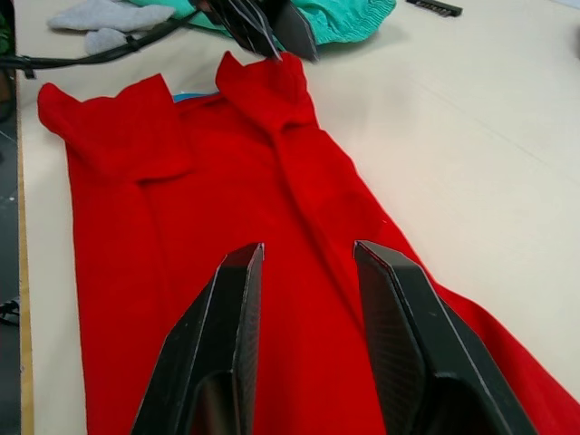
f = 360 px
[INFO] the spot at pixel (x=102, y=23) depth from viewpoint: 17.3 inches
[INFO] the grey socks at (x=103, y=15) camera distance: 17.6 inches
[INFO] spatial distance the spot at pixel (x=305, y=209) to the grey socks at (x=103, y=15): 16.0 inches
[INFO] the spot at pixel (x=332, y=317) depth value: 7.6 inches
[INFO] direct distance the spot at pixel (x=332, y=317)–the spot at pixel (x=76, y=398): 5.2 inches
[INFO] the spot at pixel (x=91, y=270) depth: 8.4 inches
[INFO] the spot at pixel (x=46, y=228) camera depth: 9.6 inches
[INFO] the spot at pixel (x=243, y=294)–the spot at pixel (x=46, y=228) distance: 9.4 inches
